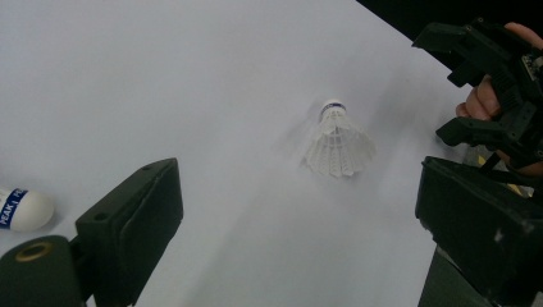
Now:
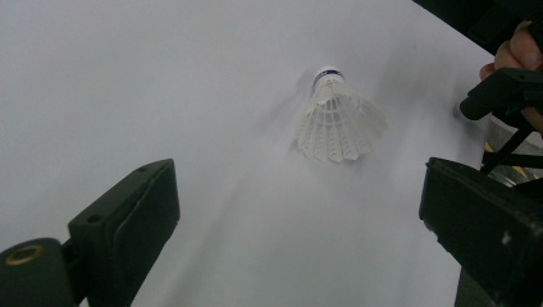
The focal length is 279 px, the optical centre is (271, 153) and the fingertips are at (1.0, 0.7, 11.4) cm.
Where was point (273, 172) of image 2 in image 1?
[286, 182]
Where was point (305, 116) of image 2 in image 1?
[313, 138]
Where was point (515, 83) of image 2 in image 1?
[466, 128]
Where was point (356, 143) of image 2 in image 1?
[352, 163]
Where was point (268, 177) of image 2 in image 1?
[282, 186]
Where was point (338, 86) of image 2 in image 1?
[340, 118]
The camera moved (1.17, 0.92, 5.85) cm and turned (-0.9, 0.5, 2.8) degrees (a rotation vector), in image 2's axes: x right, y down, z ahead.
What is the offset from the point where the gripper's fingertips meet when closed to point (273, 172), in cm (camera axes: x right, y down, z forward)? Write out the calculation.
Match in image 1: (286, 182)
Lens distortion: small
With the camera's turn undone = (286, 182) rotated by (0.9, -0.5, -2.8) degrees = (285, 177)
Disparity in x = 285 - 273 = 12 px
Pixels from centre = 285 - 271 = 14 px
Depth = (focal length · move right - pixels from centre · move ahead) / disparity = (279 · 1.17 - 14 · 5.85) / 12 = (326.43 - 81.9) / 12 = 244.53 / 12 = 20.4 cm
Right of the camera = (x - centre x) · depth / focal length = (273 - 271) · 20.4 / 279 = 0.1 cm
Down from the camera = (y - centre y) · depth / focal length = (172 - 153) · 20.4 / 279 = 1.4 cm
Offset = (right, down, depth) - fingertips = (0.1, 1.4, 20.4) - (1.0, 0.7, 11.4) = (-0.9, 0.7, 9.0) cm
Would the fingertips close on that exact spot? no
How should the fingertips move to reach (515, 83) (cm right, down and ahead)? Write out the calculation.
Match in image 1: (466, 128)
Lens distortion: small
With the camera's turn undone = (466, 128) rotated by (0.9, -0.5, -2.8) degrees = (461, 114)
Disparity in x = 461 - 515 = -54 px
Pixels from centre = 461 - 271 = 190 px
Depth = (focal length · move right - pixels from centre · move ahead) / disparity = (279 · 1.17 - 190 · 5.85) / (-54) = (326.43 - 1111.5) / (-54) = -785.07 / (-54) = 14.5 cm
Right of the camera = (x - centre x) · depth / focal length = (515 - 271) · 14.5 / 279 = 12.7 cm
Down from the camera = (y - centre y) · depth / focal length = (83 - 153) · 14.5 / 279 = -3.6 cm
Offset = (right, down, depth) - fingertips = (12.7, -3.6, 14.5) - (1.0, 0.7, 11.4) = (11.7, -4.3, 3.1) cm
Would the fingertips close on that exact spot? no
